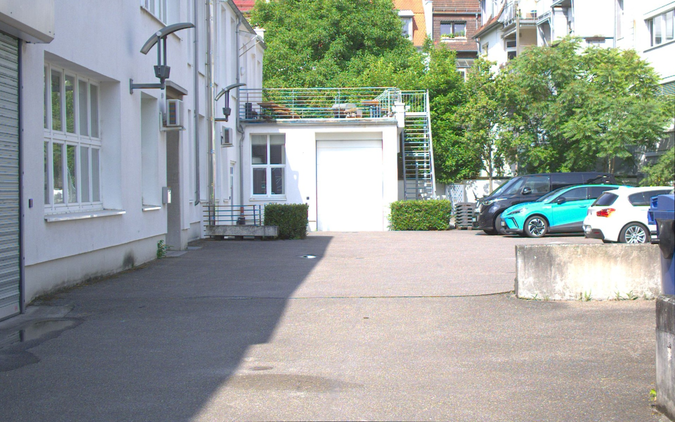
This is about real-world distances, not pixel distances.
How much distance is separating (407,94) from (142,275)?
28.2 metres

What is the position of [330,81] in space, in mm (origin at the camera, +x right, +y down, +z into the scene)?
(-298, -7281, 70319)

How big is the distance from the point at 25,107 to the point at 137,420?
732 centimetres

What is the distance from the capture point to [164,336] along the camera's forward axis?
12.2 m

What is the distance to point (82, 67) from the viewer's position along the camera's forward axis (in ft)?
56.6

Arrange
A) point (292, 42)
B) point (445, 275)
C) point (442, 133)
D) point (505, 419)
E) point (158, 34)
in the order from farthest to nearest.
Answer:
1. point (292, 42)
2. point (442, 133)
3. point (158, 34)
4. point (445, 275)
5. point (505, 419)

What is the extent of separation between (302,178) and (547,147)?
40.5ft

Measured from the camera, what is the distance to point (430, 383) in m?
8.97

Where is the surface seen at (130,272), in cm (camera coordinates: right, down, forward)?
(-332, 106, 1951)

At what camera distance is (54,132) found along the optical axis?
15401mm

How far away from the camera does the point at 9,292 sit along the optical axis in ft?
44.5

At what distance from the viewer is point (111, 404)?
8.37 meters

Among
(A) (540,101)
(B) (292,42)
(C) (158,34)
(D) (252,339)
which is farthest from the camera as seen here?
(B) (292,42)

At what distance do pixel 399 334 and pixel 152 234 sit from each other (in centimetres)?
1084

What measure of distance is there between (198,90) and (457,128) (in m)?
28.1

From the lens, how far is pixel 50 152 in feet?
49.8

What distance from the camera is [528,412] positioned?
7.78m

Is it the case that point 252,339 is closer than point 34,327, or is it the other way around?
point 252,339

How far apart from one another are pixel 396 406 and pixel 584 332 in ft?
13.9

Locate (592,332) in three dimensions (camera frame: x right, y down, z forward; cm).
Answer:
(253, 123, 1184)

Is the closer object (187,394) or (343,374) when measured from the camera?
(187,394)

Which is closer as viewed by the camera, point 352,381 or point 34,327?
point 352,381

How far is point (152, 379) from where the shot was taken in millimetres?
9527
